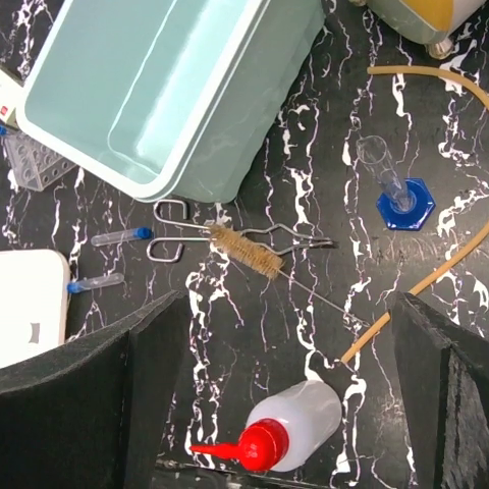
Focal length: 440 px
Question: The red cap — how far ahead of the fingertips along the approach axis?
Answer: 1.0 cm

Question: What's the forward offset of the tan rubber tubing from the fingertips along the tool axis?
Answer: 35.9 cm

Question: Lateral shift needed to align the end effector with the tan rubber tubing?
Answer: 8.3 cm right

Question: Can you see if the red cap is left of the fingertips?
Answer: Yes

